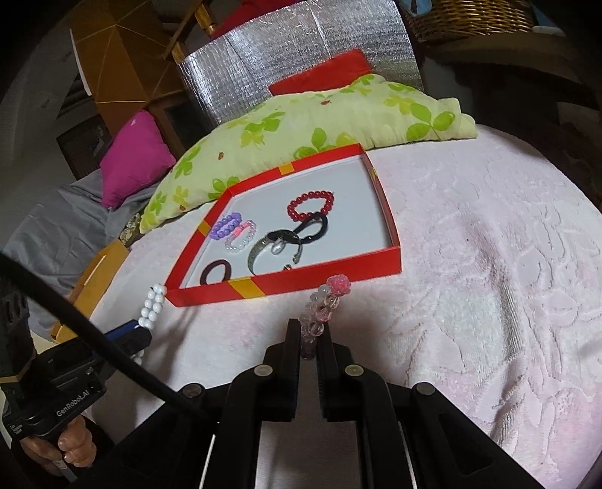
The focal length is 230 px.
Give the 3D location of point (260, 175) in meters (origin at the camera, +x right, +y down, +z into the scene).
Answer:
(-0.082, -0.166, 0.402)

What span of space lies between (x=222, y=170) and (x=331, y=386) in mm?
491

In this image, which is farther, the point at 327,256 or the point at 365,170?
the point at 365,170

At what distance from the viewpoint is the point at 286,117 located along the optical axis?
41.5cm

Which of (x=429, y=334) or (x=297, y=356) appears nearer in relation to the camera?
(x=297, y=356)

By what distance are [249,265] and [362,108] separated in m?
0.351

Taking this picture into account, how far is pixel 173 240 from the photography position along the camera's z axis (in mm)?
433

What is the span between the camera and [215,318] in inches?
8.76

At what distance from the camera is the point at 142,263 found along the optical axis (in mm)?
417

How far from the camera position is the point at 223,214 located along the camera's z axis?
0.392 metres

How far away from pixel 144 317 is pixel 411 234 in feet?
0.890

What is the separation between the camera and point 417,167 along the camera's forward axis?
0.970 feet

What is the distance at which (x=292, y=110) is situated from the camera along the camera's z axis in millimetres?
425

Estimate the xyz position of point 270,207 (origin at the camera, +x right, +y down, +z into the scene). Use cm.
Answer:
(-5.1, -8.6, 33.8)

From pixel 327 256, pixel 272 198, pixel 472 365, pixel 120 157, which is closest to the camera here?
pixel 472 365

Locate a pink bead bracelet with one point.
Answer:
[320,312]

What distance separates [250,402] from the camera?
6.1 centimetres

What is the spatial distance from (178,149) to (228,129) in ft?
1.796
